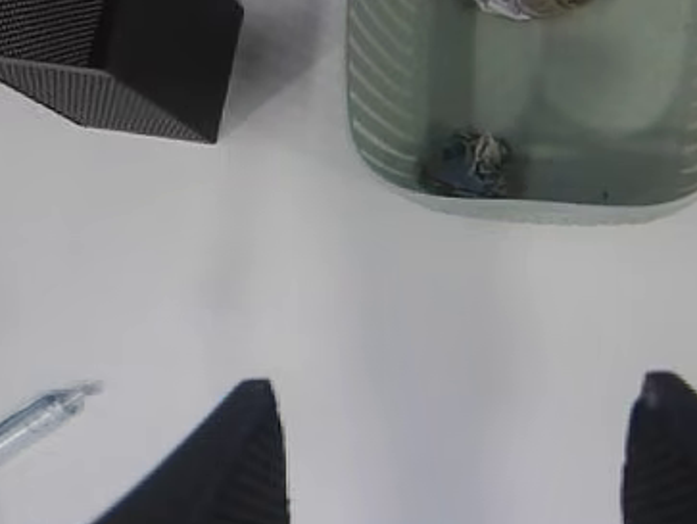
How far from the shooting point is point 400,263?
17.24 inches

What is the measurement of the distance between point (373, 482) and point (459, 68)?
196 mm

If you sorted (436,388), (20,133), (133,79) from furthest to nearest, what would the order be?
(20,133) → (436,388) → (133,79)

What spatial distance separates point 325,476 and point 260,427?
33.3cm

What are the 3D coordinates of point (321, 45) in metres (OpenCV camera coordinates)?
(-0.013, -0.107, 0.465)

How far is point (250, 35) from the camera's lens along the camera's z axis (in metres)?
0.475

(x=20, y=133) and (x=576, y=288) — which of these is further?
(x=20, y=133)

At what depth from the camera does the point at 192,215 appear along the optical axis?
18.35 inches

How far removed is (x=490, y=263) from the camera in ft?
1.403

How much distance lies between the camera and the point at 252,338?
1.475 feet

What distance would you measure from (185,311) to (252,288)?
0.034 m

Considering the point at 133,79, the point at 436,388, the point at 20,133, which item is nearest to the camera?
the point at 133,79

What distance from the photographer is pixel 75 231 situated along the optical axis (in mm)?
479

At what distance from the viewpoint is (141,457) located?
0.454 meters

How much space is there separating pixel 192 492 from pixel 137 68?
31.6 cm

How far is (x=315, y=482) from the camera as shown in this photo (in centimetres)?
43.3

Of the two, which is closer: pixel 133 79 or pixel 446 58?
pixel 133 79

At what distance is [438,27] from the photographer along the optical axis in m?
0.449

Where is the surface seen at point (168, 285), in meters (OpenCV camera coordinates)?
(-0.085, 0.010, 0.464)

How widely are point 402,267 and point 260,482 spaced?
331 millimetres

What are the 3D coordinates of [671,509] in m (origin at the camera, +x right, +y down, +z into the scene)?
(0.034, 0.026, 0.097)

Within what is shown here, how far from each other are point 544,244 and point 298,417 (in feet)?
0.448

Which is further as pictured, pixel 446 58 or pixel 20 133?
pixel 20 133
